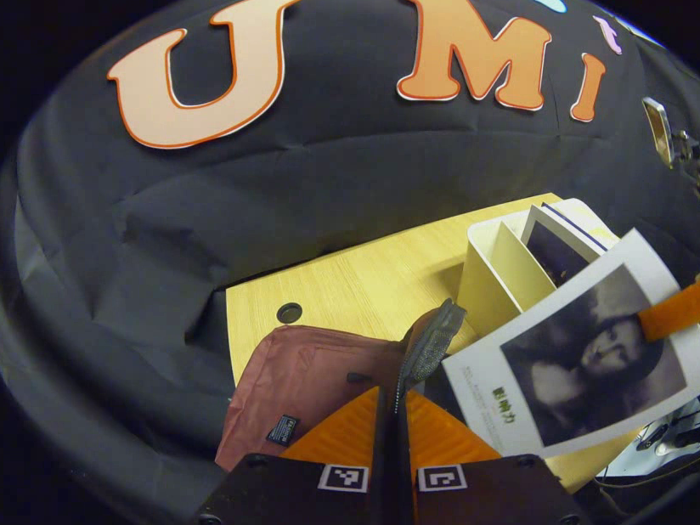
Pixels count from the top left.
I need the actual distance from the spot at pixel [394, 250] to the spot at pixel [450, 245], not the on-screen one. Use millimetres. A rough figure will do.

Looks like 146 mm.

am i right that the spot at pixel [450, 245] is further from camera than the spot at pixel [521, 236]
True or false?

True.

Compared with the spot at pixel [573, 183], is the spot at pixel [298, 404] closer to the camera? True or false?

True.

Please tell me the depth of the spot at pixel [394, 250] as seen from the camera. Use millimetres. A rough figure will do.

Estimated at 674 mm.

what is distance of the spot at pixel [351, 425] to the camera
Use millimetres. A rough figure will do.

95 mm or so.

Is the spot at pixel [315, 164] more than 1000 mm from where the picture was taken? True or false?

False.

